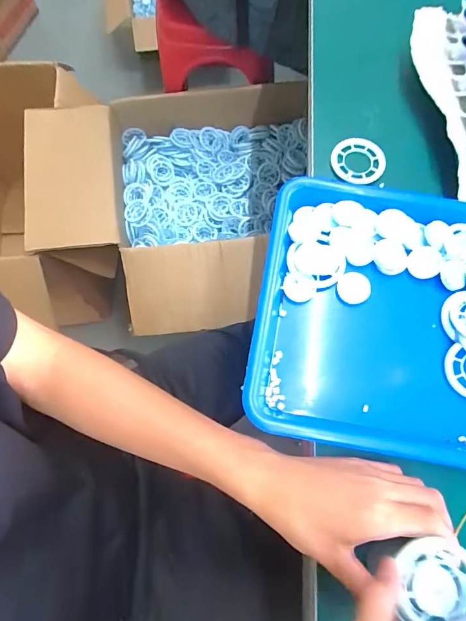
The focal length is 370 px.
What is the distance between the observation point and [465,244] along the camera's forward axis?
37.6 cm

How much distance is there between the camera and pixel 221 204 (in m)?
0.909

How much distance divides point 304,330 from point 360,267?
3.37 inches

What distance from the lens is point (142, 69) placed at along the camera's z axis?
1.399 m

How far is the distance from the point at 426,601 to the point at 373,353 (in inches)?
7.69

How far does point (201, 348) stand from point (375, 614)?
0.425 m

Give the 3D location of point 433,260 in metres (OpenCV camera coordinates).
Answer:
(0.198, -0.049, 0.371)

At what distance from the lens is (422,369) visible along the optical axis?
34.5 cm

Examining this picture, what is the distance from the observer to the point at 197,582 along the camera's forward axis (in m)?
0.477

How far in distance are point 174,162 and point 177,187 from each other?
0.206 ft

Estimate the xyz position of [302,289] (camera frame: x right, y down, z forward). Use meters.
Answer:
(0.068, -0.020, 0.366)

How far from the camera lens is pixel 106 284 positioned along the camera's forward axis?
89.7 cm

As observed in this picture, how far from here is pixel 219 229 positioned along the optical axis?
907 millimetres

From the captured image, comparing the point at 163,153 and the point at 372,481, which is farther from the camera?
the point at 163,153

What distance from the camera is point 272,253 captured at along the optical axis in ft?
1.199

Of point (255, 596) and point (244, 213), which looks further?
point (244, 213)

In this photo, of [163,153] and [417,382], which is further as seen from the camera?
[163,153]

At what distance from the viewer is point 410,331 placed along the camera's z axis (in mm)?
357

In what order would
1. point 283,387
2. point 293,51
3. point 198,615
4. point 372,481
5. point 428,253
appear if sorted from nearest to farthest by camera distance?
point 372,481 → point 283,387 → point 428,253 → point 198,615 → point 293,51

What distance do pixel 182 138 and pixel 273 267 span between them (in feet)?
2.298

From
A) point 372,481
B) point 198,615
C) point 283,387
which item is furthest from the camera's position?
point 198,615

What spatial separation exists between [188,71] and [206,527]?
1.082 meters

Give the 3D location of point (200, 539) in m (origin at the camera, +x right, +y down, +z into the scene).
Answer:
(-0.045, 0.318, 0.494)
